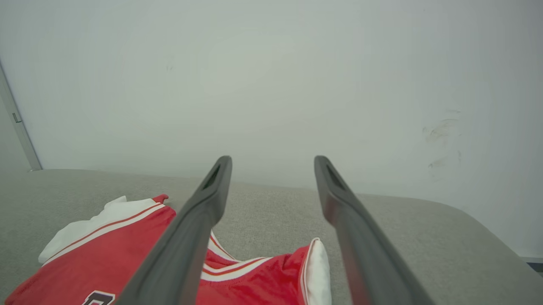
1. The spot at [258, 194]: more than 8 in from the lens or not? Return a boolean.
true
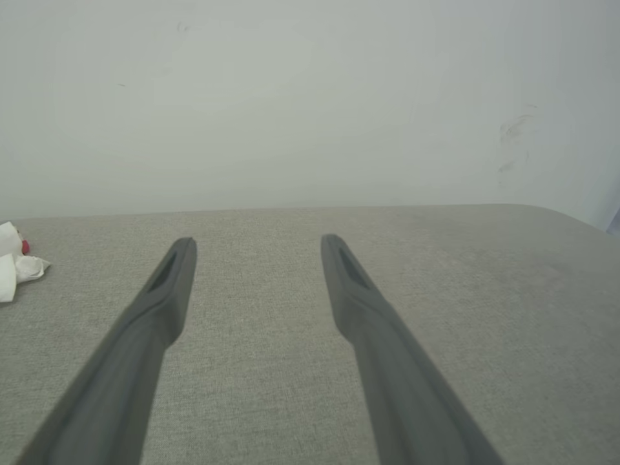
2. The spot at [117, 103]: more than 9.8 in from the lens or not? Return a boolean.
true
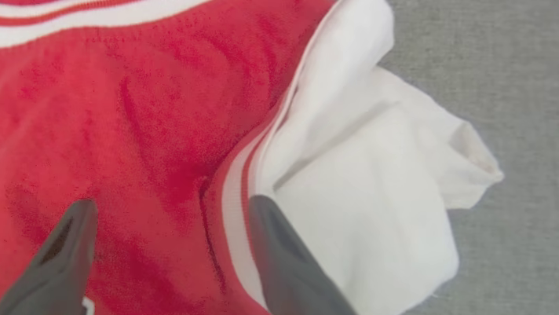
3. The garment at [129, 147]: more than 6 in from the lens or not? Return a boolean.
false
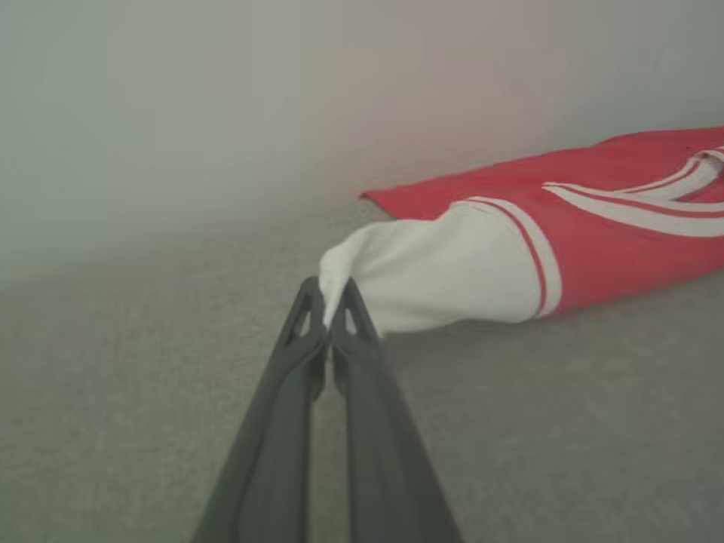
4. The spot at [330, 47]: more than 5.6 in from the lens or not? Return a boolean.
true
